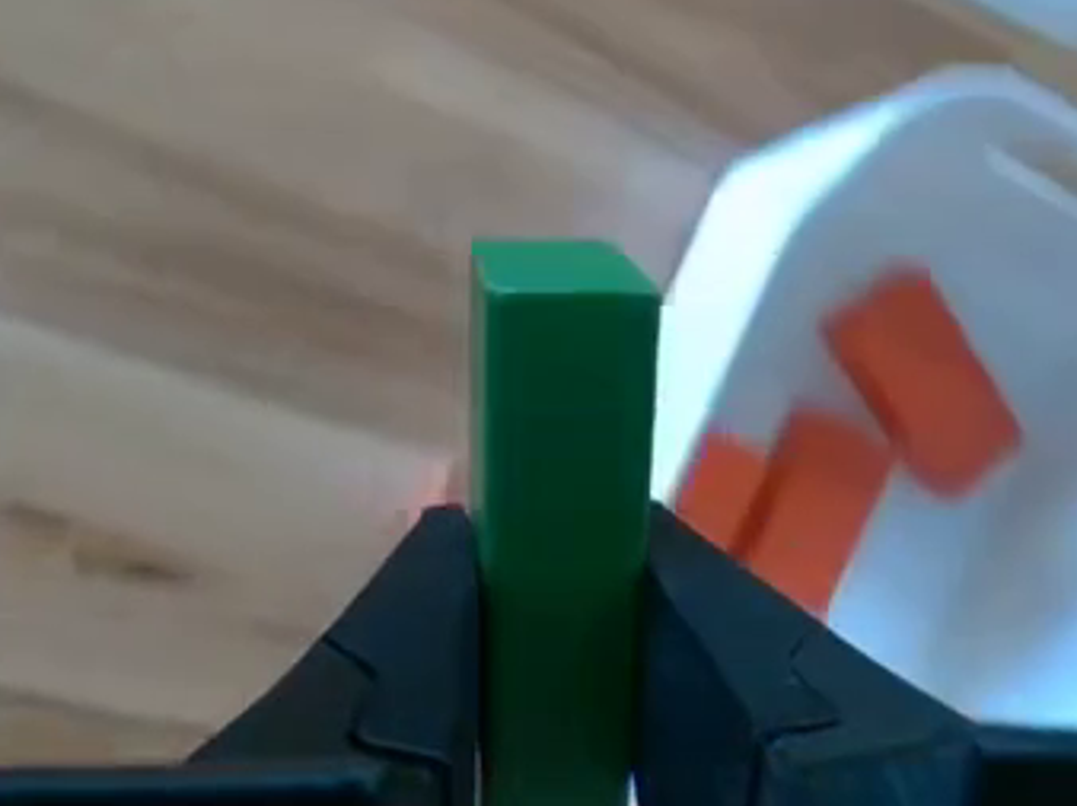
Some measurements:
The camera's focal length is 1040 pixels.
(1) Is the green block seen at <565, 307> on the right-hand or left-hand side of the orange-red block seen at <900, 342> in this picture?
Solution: Left.
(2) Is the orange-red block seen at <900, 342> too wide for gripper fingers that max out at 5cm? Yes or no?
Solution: No.
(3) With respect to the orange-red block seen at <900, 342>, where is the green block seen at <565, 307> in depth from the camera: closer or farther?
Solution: Closer.
